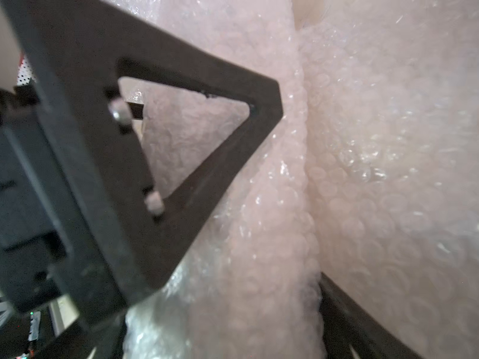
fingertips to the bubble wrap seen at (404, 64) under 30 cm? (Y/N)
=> Y
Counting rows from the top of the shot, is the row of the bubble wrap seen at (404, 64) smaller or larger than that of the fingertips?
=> smaller
